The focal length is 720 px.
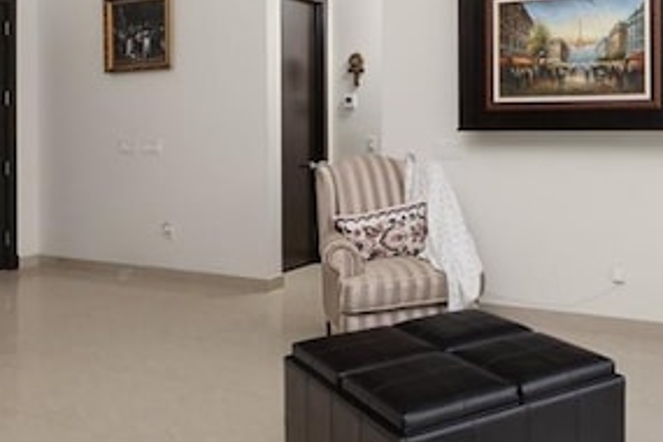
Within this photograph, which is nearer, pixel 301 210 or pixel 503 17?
pixel 503 17

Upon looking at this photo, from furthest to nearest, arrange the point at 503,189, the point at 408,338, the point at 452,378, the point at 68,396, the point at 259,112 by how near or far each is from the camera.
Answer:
the point at 259,112
the point at 503,189
the point at 68,396
the point at 408,338
the point at 452,378

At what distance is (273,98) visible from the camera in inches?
224

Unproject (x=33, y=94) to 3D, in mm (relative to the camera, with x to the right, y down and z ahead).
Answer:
(-2679, -1201, 7050)

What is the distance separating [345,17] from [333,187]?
126 inches

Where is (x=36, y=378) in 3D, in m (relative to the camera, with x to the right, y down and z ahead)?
(-1.46, 0.76, 4.11)

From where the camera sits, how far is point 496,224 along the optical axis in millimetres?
4643

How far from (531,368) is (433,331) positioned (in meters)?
0.53

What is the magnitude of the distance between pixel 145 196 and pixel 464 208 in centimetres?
293

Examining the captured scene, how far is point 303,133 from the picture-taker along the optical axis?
6.76 metres

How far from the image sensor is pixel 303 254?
675 centimetres

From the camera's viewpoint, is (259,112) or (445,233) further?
(259,112)

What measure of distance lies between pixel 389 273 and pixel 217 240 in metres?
2.38

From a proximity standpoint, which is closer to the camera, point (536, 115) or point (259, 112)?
point (536, 115)

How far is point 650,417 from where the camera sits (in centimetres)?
307

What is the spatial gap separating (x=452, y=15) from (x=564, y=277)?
1851mm

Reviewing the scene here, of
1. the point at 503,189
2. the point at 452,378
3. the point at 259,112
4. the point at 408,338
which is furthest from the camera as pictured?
the point at 259,112

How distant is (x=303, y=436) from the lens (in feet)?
9.01

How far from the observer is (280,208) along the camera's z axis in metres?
5.84

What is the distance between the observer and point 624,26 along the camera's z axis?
3.92 metres

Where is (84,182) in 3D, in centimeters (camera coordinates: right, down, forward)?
(-212, -38, 680)

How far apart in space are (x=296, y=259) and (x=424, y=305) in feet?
8.92

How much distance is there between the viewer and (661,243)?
4.04 m
